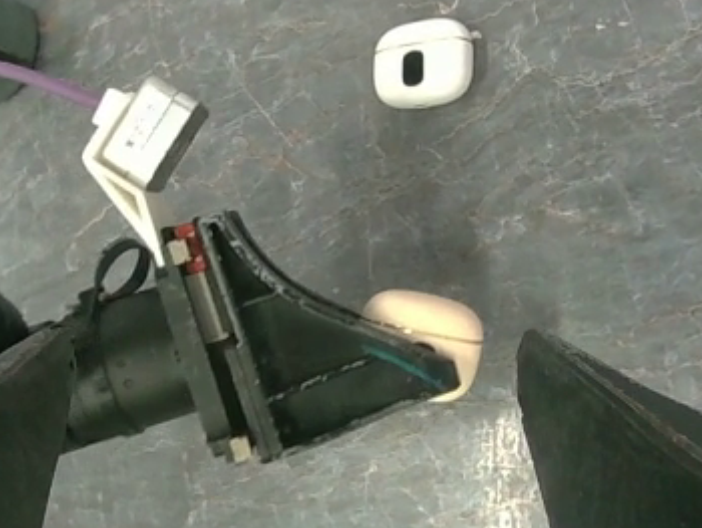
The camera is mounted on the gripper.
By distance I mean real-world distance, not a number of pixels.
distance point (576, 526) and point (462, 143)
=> 30.9 centimetres
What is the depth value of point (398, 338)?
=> 33.0 centimetres
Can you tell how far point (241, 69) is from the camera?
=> 49.0 centimetres
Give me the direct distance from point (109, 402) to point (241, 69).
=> 25.7 centimetres
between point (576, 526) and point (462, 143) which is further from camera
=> point (462, 143)
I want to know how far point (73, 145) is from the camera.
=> 55.7 centimetres
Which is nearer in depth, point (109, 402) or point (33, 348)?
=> point (33, 348)
